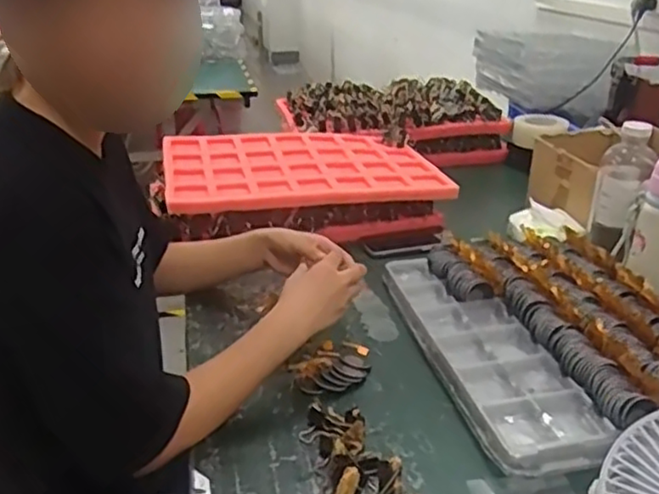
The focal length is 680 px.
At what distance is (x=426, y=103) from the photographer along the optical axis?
5.280 feet

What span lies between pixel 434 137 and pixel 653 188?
2.151 ft

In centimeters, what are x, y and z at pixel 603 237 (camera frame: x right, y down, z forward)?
(41.1, -1.5, 101.3)

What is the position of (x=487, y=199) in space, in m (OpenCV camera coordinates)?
(0.376, -0.114, 1.604)

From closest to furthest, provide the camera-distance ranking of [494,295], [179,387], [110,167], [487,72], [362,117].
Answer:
[179,387] < [110,167] < [494,295] < [362,117] < [487,72]

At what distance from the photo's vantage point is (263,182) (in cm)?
119.1

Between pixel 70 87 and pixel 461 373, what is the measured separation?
0.53 metres

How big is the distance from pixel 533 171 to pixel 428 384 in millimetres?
595

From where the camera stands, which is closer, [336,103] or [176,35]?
[176,35]

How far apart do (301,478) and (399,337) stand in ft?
0.93

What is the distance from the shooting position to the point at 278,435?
723mm

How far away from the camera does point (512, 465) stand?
64.9cm

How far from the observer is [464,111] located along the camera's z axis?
5.179ft

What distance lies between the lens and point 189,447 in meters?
0.70

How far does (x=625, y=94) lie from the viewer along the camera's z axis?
133.2 cm

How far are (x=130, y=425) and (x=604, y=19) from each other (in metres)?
1.93

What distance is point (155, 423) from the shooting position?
67.9 centimetres

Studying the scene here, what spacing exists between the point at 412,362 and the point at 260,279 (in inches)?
11.72

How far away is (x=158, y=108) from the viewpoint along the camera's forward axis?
76.8 centimetres

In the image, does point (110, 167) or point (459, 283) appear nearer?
point (110, 167)

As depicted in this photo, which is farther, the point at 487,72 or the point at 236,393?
the point at 487,72

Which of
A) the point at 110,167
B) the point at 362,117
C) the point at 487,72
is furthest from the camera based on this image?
the point at 487,72

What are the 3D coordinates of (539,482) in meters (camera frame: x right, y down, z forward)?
(0.211, 0.237, 0.679)
